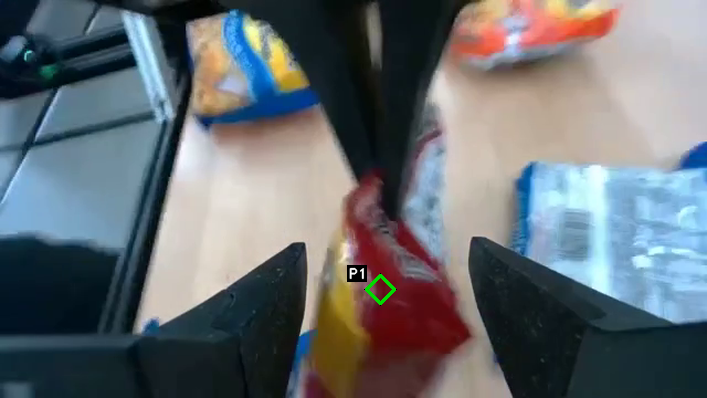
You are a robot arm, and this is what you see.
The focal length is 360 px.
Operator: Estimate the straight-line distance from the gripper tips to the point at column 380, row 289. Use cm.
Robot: 2.2 cm
